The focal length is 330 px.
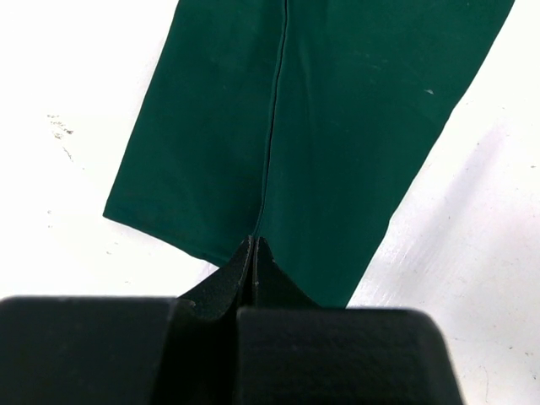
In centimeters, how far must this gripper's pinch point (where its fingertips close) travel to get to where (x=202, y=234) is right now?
14.0

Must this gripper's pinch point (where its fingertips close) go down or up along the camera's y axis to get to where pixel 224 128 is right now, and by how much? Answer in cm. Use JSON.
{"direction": "up", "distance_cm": 8.0}

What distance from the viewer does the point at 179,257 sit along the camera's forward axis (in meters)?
0.28

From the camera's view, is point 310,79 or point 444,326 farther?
point 444,326

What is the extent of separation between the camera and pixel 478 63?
0.26 meters

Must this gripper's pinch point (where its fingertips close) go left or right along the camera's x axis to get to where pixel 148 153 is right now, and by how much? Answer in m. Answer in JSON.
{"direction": "left", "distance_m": 0.094}

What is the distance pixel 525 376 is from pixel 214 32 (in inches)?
15.87

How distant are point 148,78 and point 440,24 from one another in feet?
0.78

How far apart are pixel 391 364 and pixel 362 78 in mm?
267

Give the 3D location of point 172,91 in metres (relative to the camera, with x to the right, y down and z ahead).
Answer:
(-0.078, -0.091, 0.266)

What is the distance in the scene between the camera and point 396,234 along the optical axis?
28.1 centimetres

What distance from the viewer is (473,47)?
0.26 m

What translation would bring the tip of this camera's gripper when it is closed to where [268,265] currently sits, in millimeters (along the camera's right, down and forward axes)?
(6, 2, -42)

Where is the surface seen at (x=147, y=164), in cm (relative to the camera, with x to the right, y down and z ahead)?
(-10.1, -3.3, 27.3)

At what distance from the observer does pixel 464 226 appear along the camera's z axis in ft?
0.92

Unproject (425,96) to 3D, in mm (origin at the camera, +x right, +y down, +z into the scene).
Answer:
(127, -87, 265)

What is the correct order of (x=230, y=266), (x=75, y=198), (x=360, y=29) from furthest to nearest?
1. (x=75, y=198)
2. (x=360, y=29)
3. (x=230, y=266)

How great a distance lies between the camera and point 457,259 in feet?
0.93

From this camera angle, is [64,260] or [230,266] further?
[64,260]

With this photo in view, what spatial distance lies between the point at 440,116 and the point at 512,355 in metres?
0.22

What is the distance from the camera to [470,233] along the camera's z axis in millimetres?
281

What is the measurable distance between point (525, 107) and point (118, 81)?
335mm

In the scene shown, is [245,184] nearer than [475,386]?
Yes

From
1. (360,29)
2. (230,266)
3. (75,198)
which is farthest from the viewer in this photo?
(75,198)

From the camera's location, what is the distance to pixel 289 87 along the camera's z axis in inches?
10.35

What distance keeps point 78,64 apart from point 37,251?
0.16 meters

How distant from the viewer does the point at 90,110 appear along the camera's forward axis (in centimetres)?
27.1
